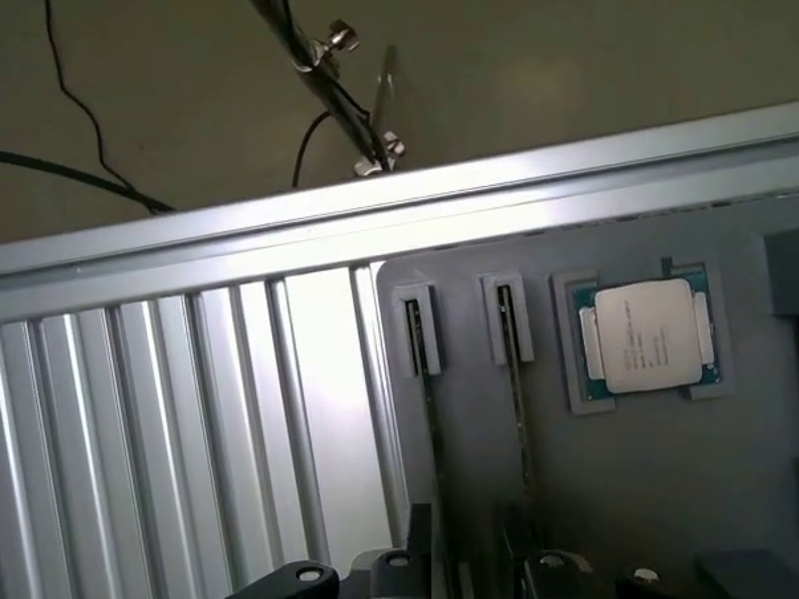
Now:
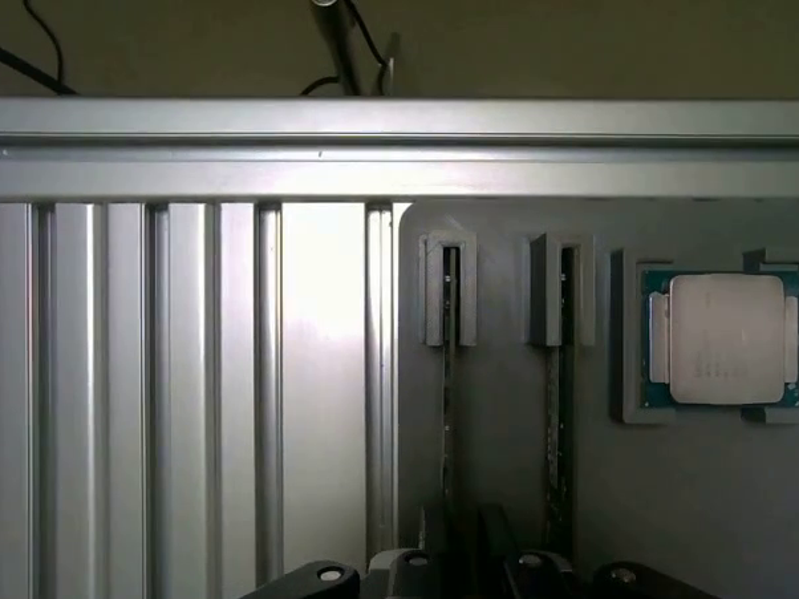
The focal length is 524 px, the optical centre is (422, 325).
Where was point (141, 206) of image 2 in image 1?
[181, 296]
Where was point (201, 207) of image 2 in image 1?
[225, 290]
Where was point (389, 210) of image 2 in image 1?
[369, 269]
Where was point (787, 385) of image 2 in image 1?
[706, 366]
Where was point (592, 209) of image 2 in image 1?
[528, 243]
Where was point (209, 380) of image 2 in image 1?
[252, 422]
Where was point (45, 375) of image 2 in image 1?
[133, 435]
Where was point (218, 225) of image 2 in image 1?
[240, 302]
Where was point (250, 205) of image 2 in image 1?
[261, 282]
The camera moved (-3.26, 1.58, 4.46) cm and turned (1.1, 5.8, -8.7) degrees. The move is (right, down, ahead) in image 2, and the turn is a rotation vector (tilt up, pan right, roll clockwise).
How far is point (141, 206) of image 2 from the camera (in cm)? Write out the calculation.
Match in image 1: (181, 296)
Lens distortion: small
Corrected for the turn = (181, 296) rotated by (-1.1, -5.8, 8.7) degrees = (121, 263)
Shift in y = 263 - 206 = 57 px
Pixels from centre = 263 - 325 = -62 px
Depth = (focal length * move down - pixels from centre * move ahead) / shift = (524 * 1.58 - (-62) * 4.46) / 57 = (827.92 - (-276.52)) / 57 = 1104.44 / 57 = 19.4 cm
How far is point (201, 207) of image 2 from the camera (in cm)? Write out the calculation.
Match in image 1: (225, 290)
Lens distortion: small
Corrected for the turn = (225, 290) rotated by (-1.1, -5.8, 8.7) degrees = (170, 264)
Shift in y = 264 - 207 = 57 px
Pixels from centre = 264 - 325 = -61 px
Depth = (focal length * move down - pixels from centre * move ahead) / shift = (524 * 1.58 - (-61) * 4.46) / 57 = (827.92 - (-272.06)) / 57 = 1099.98 / 57 = 19.3 cm
